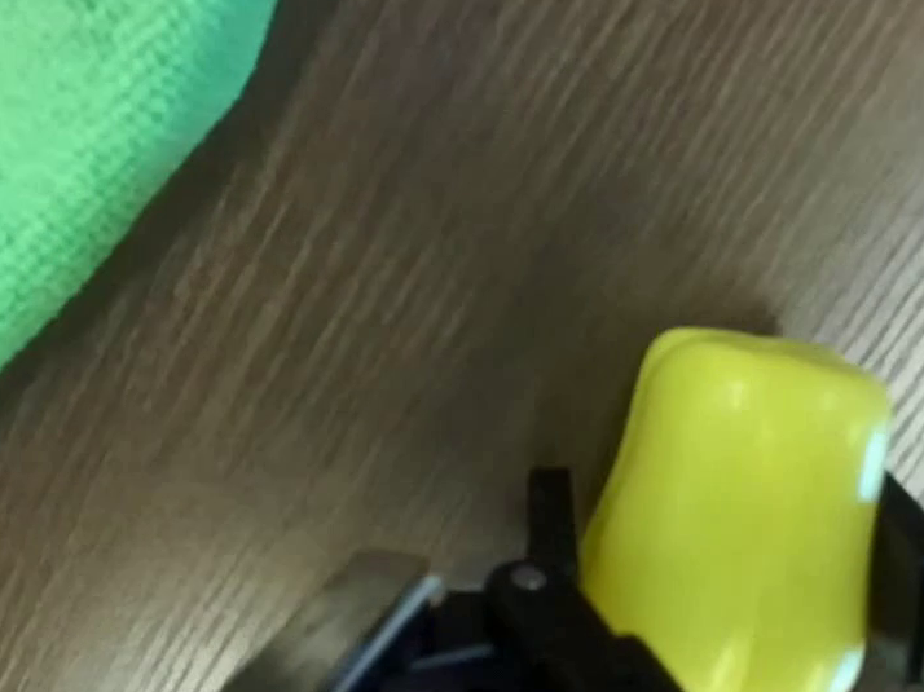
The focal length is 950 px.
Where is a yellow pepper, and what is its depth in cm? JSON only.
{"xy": [742, 524], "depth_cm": 14.4}
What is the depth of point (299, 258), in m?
0.151
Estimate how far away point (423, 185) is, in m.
0.149
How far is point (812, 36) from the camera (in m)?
0.150
